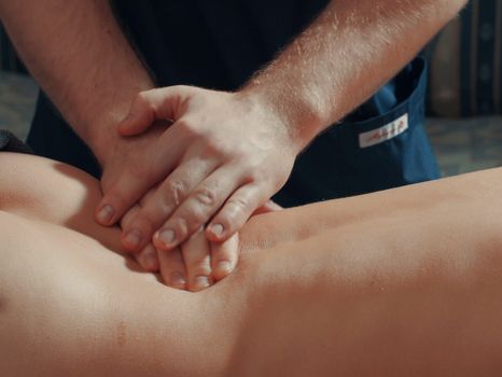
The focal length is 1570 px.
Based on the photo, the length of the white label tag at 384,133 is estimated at 0.06 meters.
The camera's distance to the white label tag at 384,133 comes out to 1.57 meters.
